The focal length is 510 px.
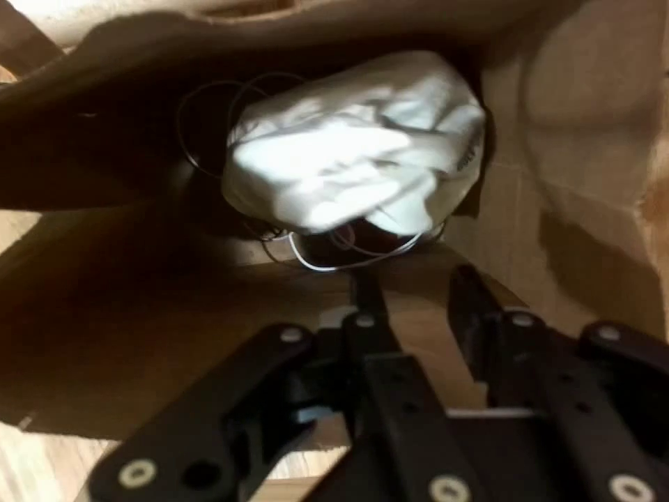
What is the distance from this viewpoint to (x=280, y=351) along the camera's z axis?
112mm

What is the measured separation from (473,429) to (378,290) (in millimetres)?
60

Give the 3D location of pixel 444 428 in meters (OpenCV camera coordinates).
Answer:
(0.018, 0.029, 0.083)

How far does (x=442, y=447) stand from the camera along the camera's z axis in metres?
0.078

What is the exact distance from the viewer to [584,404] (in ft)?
0.300

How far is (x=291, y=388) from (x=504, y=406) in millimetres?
53

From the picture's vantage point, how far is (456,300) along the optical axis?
171mm

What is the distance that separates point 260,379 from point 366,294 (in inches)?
2.02

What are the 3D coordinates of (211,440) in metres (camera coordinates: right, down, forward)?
(-0.021, 0.032, 0.087)

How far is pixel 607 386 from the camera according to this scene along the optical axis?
0.118 m

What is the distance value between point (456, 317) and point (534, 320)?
4.3cm

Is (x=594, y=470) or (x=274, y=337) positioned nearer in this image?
(x=594, y=470)

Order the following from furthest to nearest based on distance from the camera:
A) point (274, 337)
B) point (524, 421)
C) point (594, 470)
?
point (274, 337) > point (524, 421) > point (594, 470)

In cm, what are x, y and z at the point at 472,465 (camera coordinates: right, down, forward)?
(2.0, 3.2, 7.6)

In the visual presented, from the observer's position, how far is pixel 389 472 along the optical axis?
0.267 ft

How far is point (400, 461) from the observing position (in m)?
0.075

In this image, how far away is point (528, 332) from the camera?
0.409ft

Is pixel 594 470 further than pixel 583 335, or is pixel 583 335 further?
pixel 583 335

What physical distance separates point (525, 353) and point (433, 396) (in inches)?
1.24

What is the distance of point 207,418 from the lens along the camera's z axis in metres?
0.091

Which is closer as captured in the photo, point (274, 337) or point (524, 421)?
point (524, 421)

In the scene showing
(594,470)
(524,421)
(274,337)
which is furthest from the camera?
(274,337)

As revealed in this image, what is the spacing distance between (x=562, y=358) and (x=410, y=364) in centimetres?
3.2
